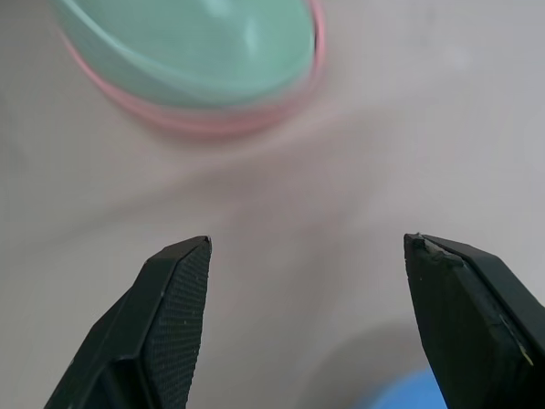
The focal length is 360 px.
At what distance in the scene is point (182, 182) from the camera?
207 mm

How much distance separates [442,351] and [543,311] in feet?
0.076

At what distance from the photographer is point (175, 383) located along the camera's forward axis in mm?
69

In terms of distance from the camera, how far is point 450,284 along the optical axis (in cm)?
7.3

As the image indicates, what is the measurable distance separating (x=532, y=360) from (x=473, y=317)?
11mm

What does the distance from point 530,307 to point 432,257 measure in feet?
0.076

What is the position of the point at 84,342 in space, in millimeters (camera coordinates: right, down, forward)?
(-32, 24, 61)

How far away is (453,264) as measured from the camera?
73 millimetres

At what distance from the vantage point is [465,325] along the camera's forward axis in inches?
2.67

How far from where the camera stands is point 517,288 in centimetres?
6.5

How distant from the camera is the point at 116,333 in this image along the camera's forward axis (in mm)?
61

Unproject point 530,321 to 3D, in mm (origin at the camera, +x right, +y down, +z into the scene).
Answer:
(43, 20, 59)

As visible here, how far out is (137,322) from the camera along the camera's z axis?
6.2cm

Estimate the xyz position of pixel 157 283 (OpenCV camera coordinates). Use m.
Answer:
(-0.022, 0.015, 0.070)

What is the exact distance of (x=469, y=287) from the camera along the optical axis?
0.225 ft

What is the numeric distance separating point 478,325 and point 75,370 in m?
0.069
